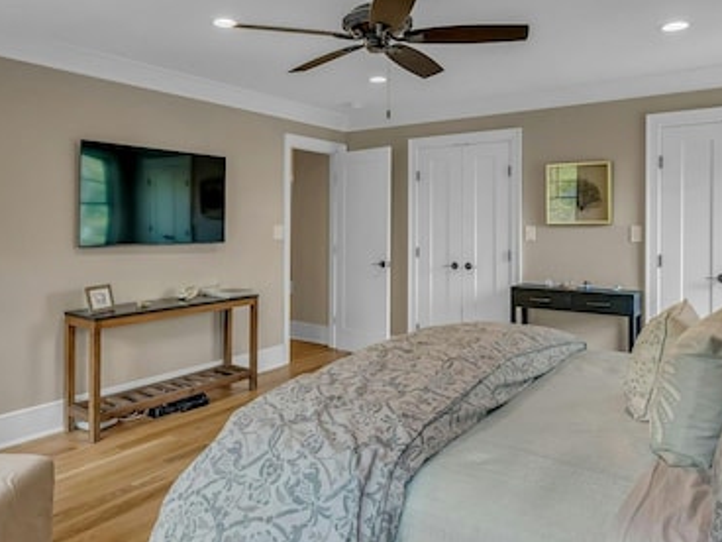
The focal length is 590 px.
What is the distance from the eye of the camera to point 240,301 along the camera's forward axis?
14.8ft

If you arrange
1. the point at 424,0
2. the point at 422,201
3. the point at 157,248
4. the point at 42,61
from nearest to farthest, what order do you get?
the point at 424,0, the point at 42,61, the point at 157,248, the point at 422,201

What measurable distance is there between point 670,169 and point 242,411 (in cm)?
386

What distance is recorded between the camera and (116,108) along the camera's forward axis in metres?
3.89

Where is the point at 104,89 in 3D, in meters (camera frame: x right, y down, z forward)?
(-1.73, -1.23, 3.80)

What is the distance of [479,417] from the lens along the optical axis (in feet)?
6.41

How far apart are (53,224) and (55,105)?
755mm

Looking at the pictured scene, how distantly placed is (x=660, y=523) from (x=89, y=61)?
3.83 m

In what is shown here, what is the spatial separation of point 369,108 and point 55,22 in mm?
3111

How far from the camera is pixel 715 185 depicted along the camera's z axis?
423cm

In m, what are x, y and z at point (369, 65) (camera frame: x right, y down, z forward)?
(0.06, -1.45, 4.01)

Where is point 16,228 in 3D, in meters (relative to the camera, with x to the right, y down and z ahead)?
(-2.07, -0.26, 3.43)

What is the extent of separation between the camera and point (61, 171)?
362 cm

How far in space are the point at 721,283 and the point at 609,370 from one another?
227 centimetres

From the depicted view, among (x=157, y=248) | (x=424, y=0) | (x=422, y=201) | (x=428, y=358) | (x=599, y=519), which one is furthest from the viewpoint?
(x=422, y=201)

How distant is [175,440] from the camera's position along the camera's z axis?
3580 millimetres

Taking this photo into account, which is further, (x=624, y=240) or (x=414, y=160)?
(x=414, y=160)

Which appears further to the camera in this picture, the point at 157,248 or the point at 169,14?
the point at 157,248

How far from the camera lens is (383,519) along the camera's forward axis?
56.4 inches

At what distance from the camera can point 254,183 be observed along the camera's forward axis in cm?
500

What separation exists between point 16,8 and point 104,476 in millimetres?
2459

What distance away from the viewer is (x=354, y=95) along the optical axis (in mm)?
4963

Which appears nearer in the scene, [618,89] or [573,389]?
[573,389]
